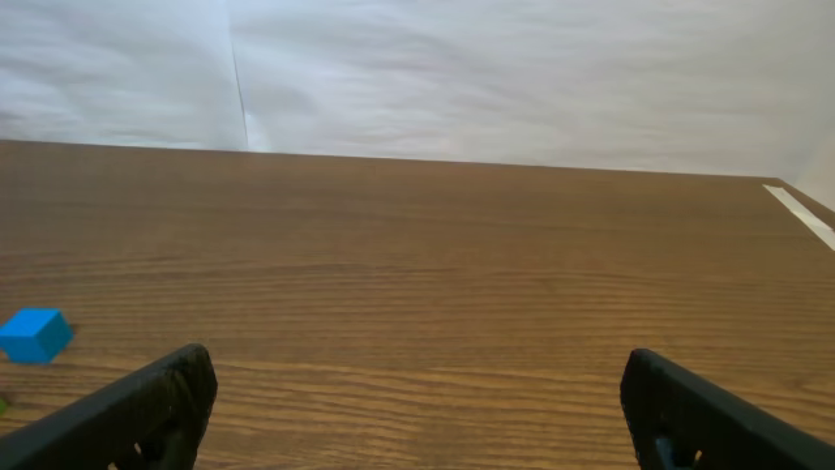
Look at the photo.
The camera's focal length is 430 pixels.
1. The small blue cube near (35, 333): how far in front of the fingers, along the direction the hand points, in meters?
0.146 meters
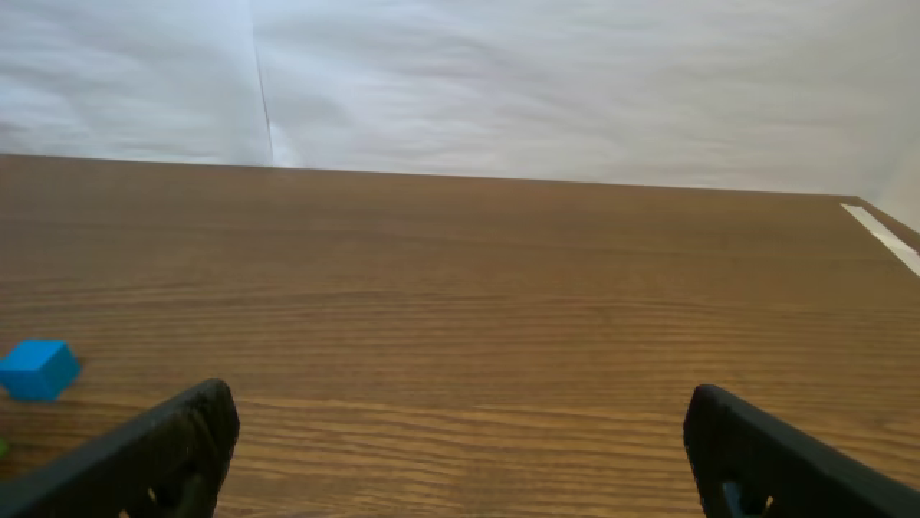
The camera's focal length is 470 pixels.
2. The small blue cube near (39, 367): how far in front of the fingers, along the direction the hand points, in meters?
0.146 meters
